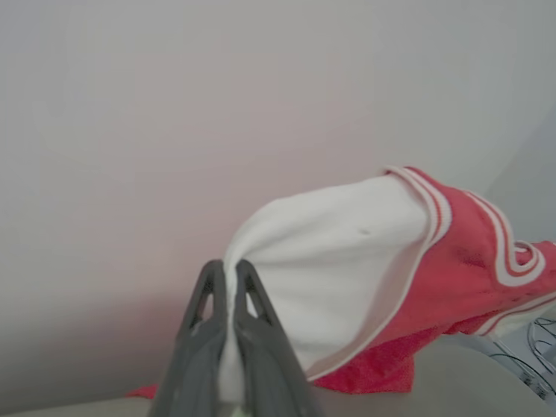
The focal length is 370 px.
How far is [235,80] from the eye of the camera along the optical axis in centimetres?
31.4

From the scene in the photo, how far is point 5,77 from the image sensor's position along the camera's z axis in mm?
228

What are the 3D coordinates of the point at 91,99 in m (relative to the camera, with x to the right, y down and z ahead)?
(-0.140, -0.083, 0.264)

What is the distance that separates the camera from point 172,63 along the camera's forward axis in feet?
0.922

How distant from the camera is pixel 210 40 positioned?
28.6 centimetres

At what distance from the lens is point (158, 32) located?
26.5cm

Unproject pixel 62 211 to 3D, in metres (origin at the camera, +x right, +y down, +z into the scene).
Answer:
(-0.186, 0.002, 0.299)

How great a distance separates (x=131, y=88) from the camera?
27.5cm

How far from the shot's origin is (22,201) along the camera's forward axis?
10.92 inches

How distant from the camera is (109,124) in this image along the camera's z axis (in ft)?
0.919

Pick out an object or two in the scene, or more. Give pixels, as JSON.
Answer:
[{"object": "garment", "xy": [461, 279]}]
